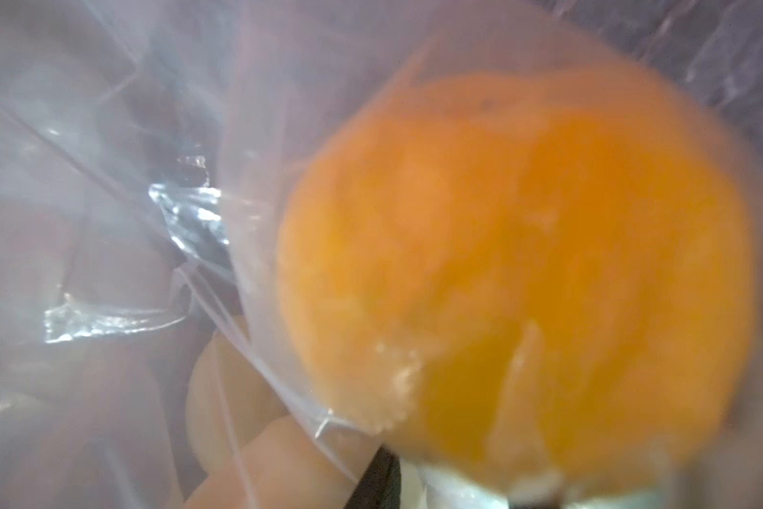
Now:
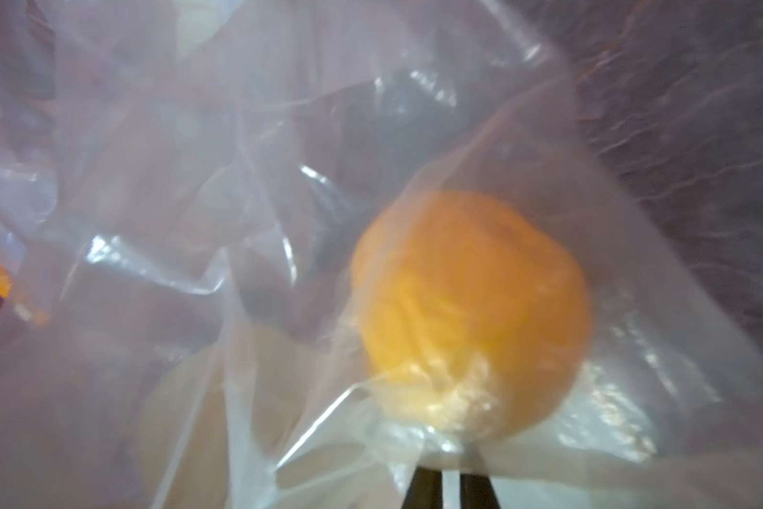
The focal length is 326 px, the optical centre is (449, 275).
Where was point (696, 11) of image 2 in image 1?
out of view
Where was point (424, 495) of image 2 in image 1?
on the gripper
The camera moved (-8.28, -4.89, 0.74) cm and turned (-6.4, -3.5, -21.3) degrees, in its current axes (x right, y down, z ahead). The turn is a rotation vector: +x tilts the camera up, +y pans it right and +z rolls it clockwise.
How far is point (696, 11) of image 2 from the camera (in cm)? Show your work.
Match in image 1: out of view, so can't triangulate
Depth: about 9.0 cm
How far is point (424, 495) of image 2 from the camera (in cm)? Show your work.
Match in image 1: it moves with the camera, so can't triangulate
Depth: about 7.1 cm
